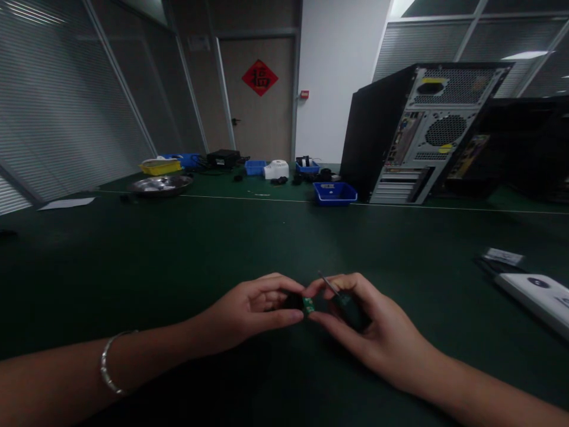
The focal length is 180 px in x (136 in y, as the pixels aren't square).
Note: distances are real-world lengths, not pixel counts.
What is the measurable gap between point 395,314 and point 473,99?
575mm

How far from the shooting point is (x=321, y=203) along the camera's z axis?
1.882 feet

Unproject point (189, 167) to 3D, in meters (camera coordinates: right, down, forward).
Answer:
(-0.494, -0.320, 0.943)

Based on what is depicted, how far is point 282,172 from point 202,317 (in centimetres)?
71.5

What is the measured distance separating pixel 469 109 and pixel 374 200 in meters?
0.34

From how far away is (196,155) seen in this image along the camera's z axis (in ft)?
3.34

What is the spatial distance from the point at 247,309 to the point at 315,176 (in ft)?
2.23

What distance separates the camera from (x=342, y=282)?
7.52 inches

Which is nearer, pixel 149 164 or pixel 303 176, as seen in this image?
pixel 303 176

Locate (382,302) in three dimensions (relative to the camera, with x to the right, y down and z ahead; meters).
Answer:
(0.089, 0.107, 0.174)

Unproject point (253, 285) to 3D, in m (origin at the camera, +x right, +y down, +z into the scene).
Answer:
(-0.035, 0.109, 0.219)

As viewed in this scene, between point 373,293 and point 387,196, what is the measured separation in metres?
0.48

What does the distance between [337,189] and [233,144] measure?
3.17m

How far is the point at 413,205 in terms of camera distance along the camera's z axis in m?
0.57

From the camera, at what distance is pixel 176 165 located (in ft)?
2.99

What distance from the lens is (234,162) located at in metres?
0.98

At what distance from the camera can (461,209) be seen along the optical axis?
0.55 meters

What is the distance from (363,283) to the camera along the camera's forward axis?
0.19m

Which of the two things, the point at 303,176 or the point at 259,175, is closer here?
the point at 303,176

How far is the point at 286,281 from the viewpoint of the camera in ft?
0.74
